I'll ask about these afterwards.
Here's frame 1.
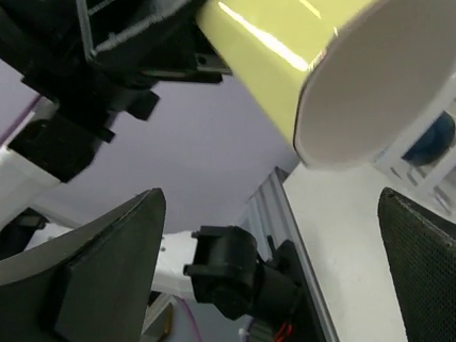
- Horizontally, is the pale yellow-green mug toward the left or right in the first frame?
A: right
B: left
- A
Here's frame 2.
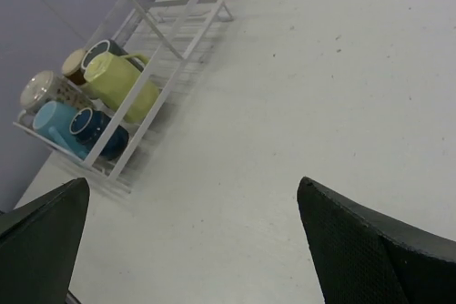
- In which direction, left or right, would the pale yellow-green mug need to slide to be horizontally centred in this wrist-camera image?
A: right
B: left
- A
